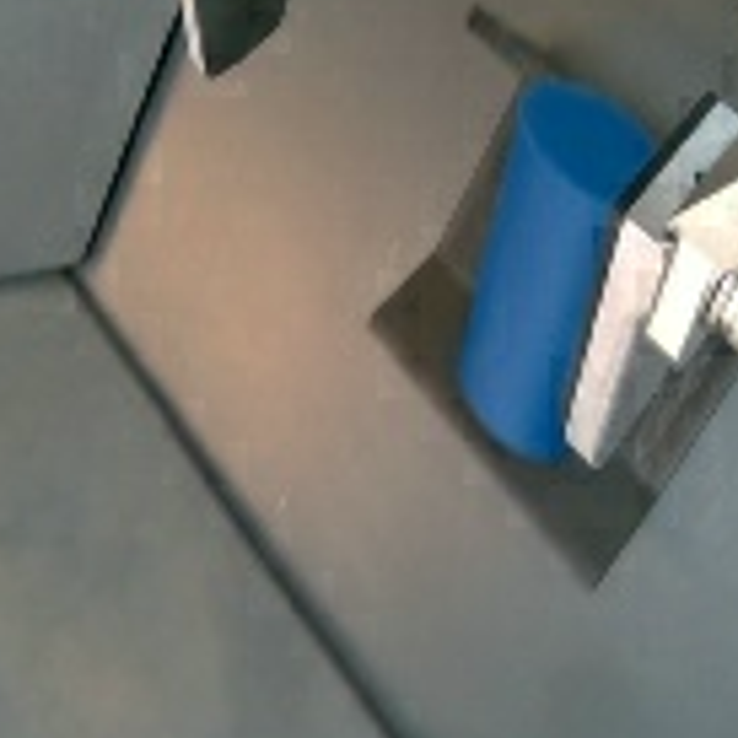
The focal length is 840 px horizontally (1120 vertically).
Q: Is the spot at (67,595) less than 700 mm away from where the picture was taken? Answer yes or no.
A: yes
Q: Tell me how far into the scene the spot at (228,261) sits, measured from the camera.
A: approximately 430 mm
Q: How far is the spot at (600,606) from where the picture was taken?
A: approximately 348 mm
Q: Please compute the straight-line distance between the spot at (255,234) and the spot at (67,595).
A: approximately 163 mm
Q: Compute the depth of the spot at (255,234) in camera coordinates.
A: approximately 420 mm
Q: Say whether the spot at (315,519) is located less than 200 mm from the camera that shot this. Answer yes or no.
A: no
